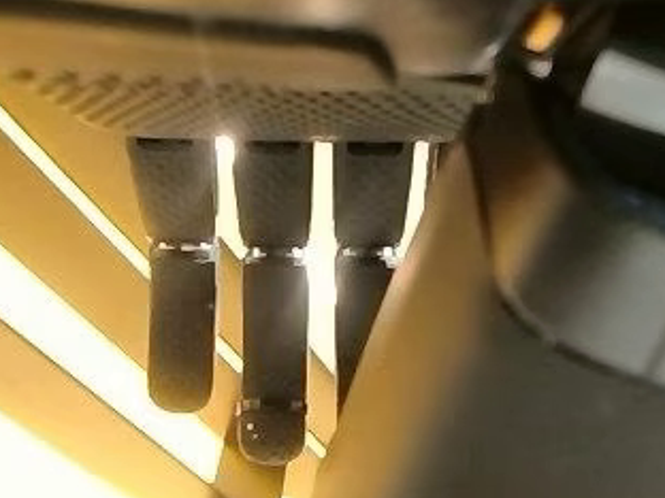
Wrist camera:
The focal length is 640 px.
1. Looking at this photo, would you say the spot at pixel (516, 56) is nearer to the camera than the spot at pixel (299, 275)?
yes
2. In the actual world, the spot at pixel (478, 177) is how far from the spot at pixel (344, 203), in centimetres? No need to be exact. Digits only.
8
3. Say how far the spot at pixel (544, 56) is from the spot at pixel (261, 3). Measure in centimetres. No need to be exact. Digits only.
2
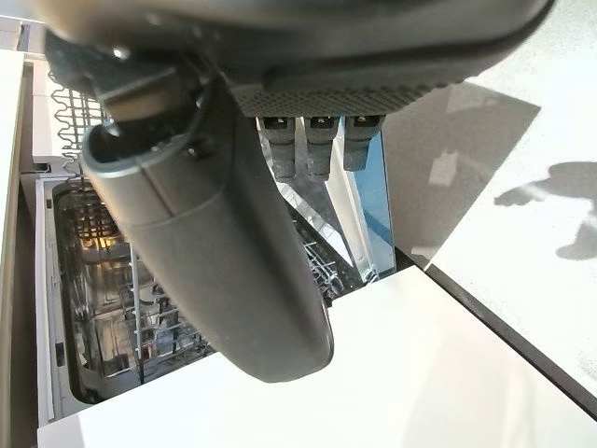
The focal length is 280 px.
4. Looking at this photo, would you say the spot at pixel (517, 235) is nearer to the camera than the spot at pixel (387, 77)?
no
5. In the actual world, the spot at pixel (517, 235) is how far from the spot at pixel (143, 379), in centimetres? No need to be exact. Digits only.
66
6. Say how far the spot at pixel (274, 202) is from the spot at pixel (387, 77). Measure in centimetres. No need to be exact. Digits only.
4
